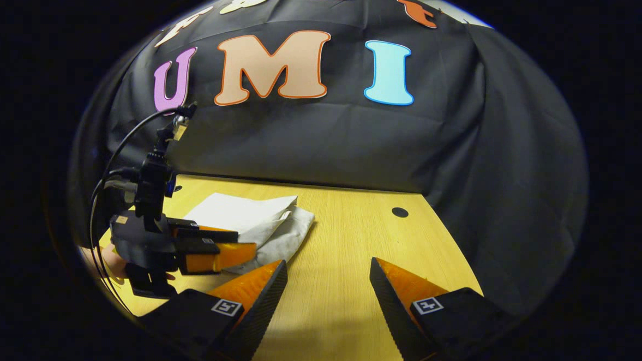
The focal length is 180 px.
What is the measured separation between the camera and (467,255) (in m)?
0.520

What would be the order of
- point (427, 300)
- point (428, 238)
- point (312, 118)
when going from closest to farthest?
point (427, 300) → point (428, 238) → point (312, 118)

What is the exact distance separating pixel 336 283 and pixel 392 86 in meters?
0.626

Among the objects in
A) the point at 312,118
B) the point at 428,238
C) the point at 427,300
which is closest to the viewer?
the point at 427,300

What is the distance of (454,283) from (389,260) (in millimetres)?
180

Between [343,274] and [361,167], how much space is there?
40.1 cm

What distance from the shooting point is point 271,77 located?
0.456 meters

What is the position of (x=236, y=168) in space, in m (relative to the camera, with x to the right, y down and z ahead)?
(-0.334, -0.058, 0.632)

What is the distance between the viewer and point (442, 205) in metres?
0.603

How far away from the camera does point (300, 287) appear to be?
0.267 metres

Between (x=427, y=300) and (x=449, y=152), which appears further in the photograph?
(x=449, y=152)

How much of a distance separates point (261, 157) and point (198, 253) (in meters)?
0.500

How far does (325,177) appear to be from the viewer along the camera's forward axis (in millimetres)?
624

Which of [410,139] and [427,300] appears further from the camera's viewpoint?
[410,139]

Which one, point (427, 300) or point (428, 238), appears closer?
point (427, 300)

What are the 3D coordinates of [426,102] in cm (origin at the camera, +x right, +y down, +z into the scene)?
(34.6, -30.4, 44.9)

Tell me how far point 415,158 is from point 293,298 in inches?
23.19

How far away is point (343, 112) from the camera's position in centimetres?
51.3

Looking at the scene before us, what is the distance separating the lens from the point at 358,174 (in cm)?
60.2

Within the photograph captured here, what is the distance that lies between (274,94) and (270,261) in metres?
0.533

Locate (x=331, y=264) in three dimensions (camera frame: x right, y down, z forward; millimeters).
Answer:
(21, 198, 325)

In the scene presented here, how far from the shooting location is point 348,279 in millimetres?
286

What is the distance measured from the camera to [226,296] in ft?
0.245
